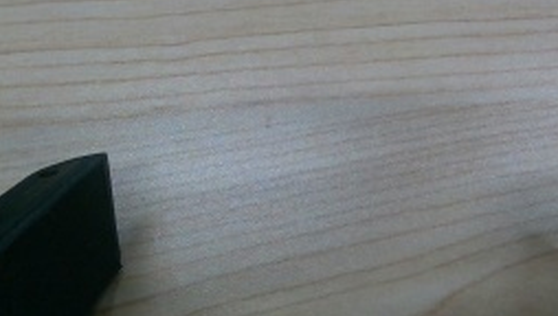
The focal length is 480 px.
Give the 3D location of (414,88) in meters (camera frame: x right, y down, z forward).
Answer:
(0.033, -0.017, 0.113)

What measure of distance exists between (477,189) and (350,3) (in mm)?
59

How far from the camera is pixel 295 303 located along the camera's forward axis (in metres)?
0.093

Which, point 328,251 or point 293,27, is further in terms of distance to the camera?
point 293,27

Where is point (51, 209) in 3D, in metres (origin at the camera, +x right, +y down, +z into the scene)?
(-0.032, 0.007, 0.068)

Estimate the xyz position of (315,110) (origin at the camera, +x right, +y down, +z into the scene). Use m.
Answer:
(0.009, -0.011, 0.112)

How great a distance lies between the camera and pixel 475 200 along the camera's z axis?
100mm

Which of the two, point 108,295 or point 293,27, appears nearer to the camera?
point 108,295

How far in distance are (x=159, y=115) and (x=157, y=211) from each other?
0.93 inches

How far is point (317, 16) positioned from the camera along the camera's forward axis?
0.406 ft

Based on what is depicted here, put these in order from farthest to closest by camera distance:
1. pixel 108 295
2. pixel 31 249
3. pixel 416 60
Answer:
1. pixel 416 60
2. pixel 108 295
3. pixel 31 249

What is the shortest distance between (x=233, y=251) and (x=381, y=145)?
4.0 cm

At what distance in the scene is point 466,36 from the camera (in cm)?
11.9

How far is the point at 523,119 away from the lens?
108mm

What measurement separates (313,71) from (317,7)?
0.020 m

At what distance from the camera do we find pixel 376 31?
0.121 metres

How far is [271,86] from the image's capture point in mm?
115

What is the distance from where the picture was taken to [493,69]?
11.4cm

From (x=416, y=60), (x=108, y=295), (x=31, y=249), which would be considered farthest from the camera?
(x=416, y=60)

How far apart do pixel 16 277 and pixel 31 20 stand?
3.47 inches

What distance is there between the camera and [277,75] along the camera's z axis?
0.116 m
